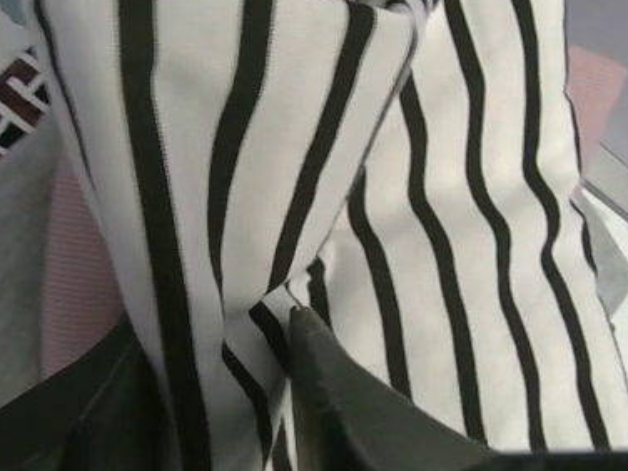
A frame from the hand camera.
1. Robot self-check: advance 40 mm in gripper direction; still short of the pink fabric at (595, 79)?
Yes
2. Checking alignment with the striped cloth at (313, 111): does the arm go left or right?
right
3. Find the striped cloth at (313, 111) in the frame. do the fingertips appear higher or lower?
Lower
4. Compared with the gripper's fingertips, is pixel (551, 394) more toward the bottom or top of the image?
Bottom
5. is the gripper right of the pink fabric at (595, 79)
No
